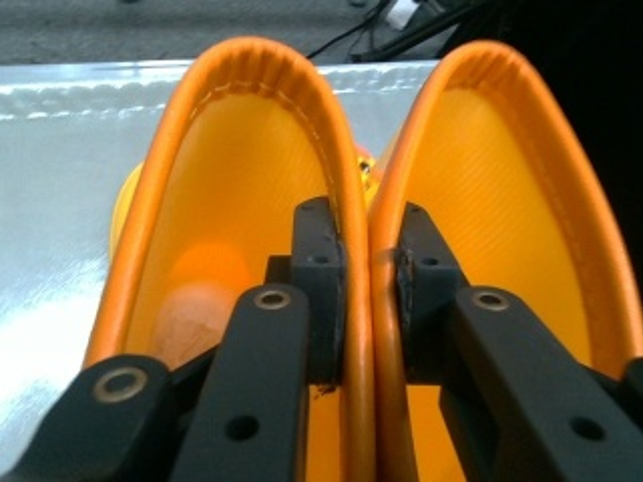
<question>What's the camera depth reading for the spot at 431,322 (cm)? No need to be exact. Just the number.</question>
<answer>8</answer>
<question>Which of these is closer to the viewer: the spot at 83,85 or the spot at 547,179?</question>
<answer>spot at 547,179</answer>
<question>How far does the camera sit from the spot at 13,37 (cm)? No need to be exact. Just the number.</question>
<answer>104</answer>
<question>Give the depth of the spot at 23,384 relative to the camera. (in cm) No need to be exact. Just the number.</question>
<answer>22</answer>
